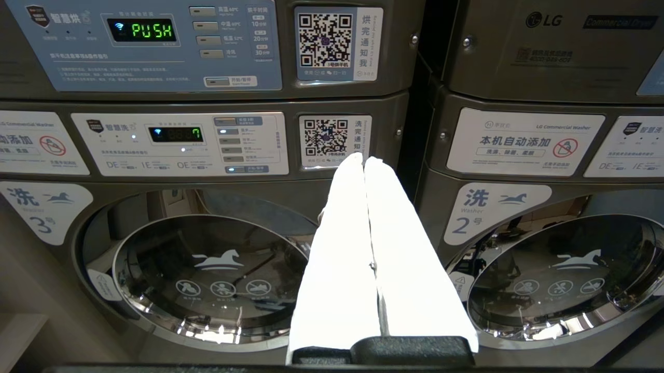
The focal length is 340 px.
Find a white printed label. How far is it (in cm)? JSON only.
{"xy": [508, 143], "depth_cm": 49.0}
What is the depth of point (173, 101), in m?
0.439
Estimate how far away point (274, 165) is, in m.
0.508
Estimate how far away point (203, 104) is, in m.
0.440
